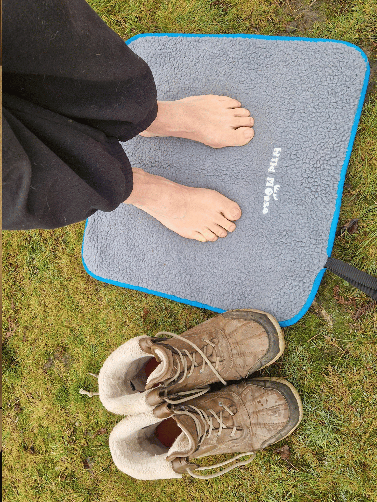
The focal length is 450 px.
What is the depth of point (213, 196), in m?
0.858
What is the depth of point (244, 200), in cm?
86.4
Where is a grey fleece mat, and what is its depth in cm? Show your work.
Location: (247, 175)
Opposite edges: (181, 299), (307, 38)
Span in the image = sqrt((307 - 181)^2 + (299 - 38)^2) = 290 px
True span ≈ 55.0 cm
Distance = focal length * true span / span in the image = 450 * 55.0 / 290 = 85.3 cm
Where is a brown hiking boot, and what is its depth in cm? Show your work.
Location: (205, 429)
Opposite edges: (113, 456), (300, 402)
Span in the image = sqrt((300 - 113)^2 + (456 - 402)^2) = 195 px
True span ≈ 35.5 cm
Distance = focal length * true span / span in the image = 450 * 35.5 / 195 = 81.9 cm
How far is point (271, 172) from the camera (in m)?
0.845
